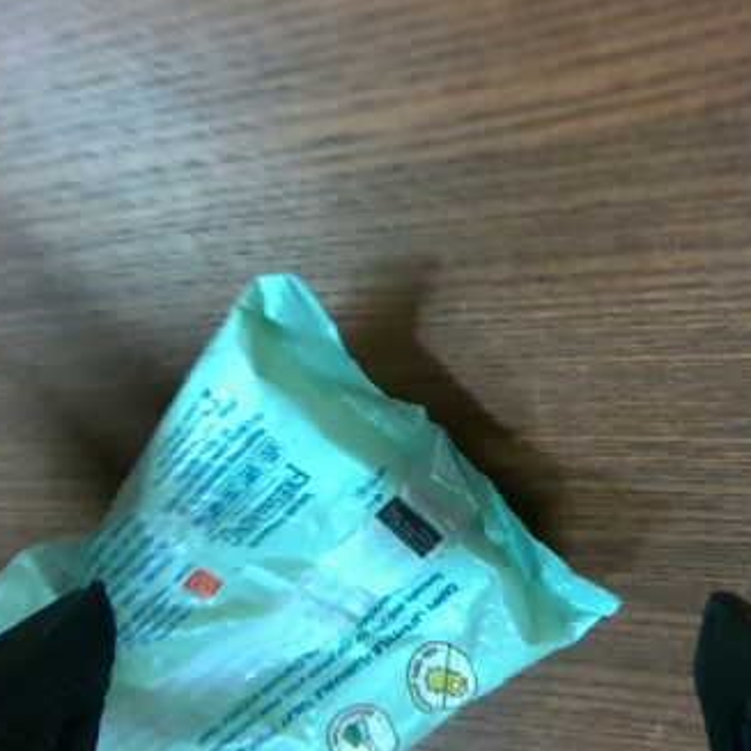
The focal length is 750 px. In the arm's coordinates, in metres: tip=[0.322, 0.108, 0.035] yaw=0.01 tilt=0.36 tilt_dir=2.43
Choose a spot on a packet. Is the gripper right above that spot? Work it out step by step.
Packet: pixel (343, 593)
Going straight down, the gripper lands at: (447, 544)
Offset right in the picture: about -0.016 m
Offset up in the picture: about -0.010 m
Picture right, in the arm's axes = (cos(yaw), sin(yaw)) = (cos(0.01), sin(0.01)) = (1.000, 0.010)
Picture up, in the arm's axes = (-sin(yaw), cos(yaw)) = (-0.010, 1.000)
Move = offset right * picture right + offset up * picture up = -0.016 * (1.000, 0.010) + (-0.010) * (-0.010, 1.000) = (-0.016, -0.010) m
New position = tip + move = (0.322, 0.108) + (-0.016, -0.010) = (0.306, 0.098) m
Distance to move = sqrt((-0.016)^2 + (-0.010)^2) = 0.019 m
Lined up (within 0.02 m)? 0.019 < 0.02, so yes
